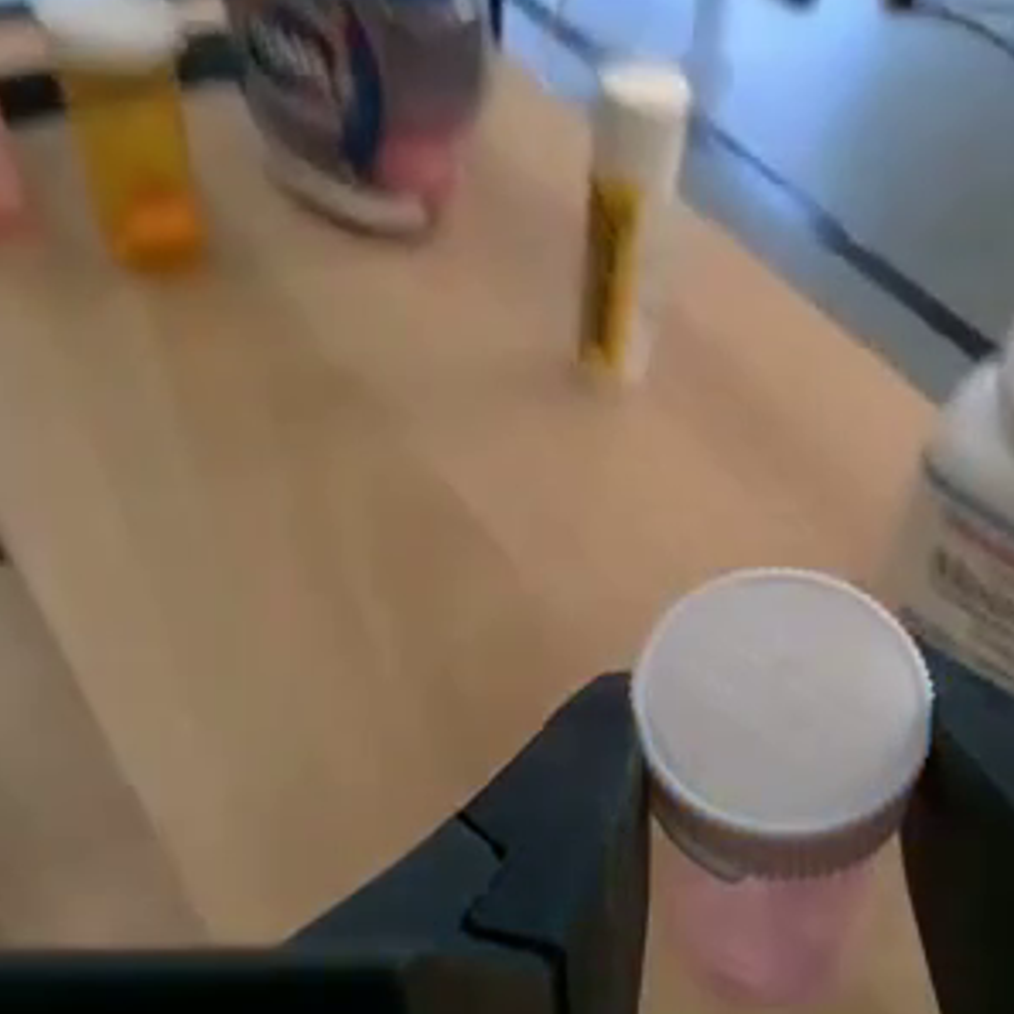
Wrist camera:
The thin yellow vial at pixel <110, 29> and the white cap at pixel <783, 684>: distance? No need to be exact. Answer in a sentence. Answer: The Euclidean distance from the thin yellow vial at pixel <110, 29> to the white cap at pixel <783, 684> measures 0.22 m.
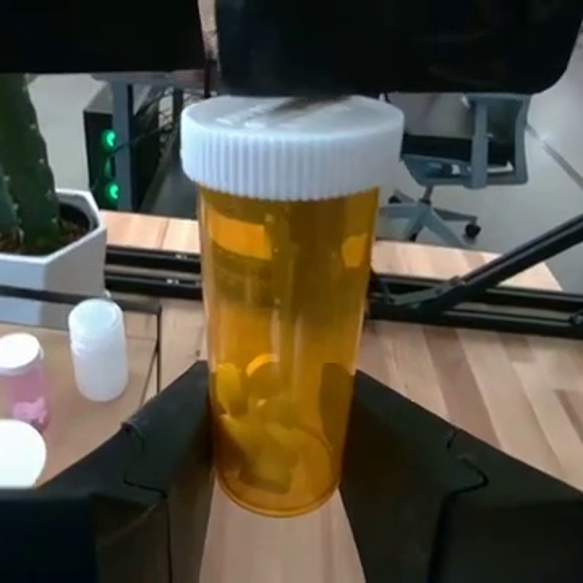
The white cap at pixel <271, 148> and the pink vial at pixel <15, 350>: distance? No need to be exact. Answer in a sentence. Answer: The Euclidean distance from the white cap at pixel <271, 148> to the pink vial at pixel <15, 350> measures 0.26 m.
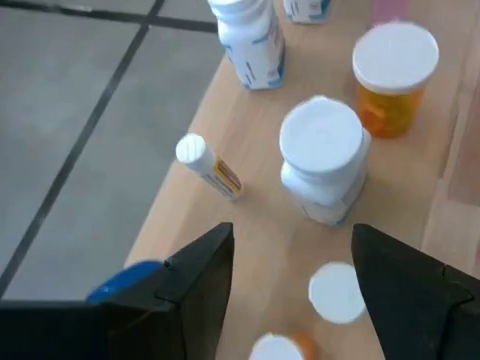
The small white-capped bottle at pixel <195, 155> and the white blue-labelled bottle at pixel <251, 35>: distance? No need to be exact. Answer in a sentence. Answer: The Euclidean distance from the small white-capped bottle at pixel <195, 155> to the white blue-labelled bottle at pixel <251, 35> measures 0.10 m.
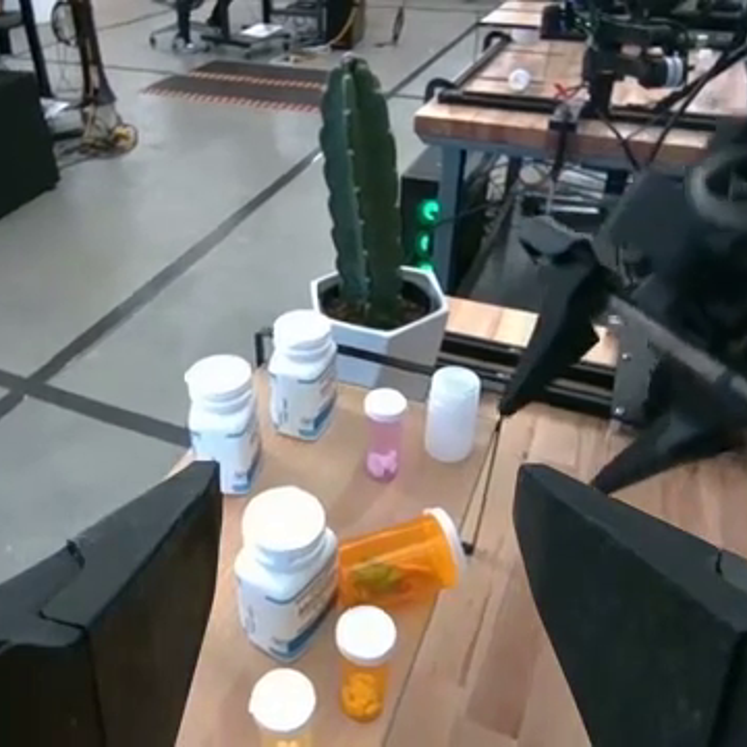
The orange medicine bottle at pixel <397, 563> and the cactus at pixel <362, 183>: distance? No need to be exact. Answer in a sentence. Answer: The Euclidean distance from the orange medicine bottle at pixel <397, 563> to the cactus at pixel <362, 183> measures 0.35 m.
